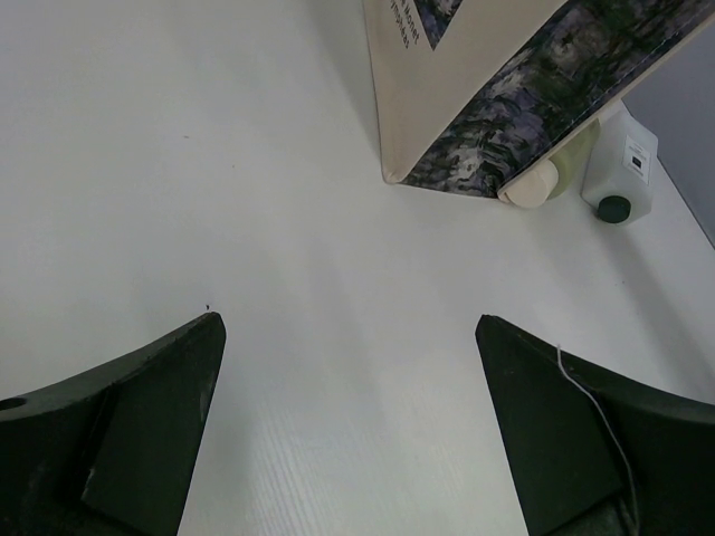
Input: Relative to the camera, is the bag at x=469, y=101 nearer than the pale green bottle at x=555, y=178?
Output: yep
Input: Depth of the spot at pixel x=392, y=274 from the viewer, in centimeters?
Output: about 40 cm
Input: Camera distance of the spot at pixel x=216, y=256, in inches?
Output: about 13 in
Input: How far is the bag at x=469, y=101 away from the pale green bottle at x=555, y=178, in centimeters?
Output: about 17 cm
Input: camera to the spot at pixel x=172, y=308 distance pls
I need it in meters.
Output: about 0.31 m
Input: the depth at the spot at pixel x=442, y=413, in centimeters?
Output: about 36 cm
